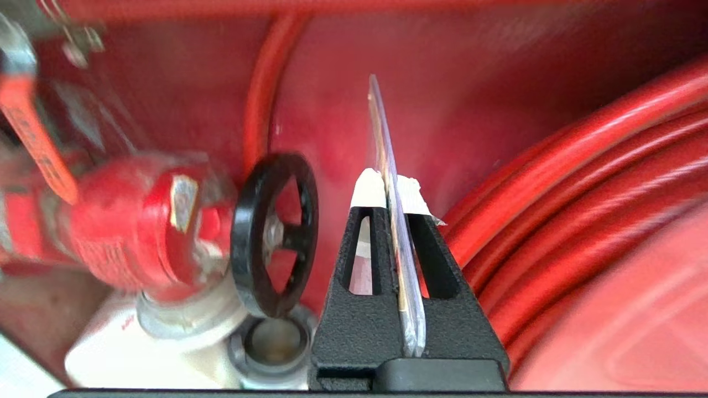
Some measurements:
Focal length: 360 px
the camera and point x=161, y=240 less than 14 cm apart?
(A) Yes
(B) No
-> B
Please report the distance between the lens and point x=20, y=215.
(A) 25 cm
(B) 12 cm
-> A
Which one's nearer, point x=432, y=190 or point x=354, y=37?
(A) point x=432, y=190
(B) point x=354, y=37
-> B
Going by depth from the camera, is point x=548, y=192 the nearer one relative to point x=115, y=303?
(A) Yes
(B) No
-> A
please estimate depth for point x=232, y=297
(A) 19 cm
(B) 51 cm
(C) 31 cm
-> C
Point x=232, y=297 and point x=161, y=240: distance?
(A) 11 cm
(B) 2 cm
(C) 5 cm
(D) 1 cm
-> A
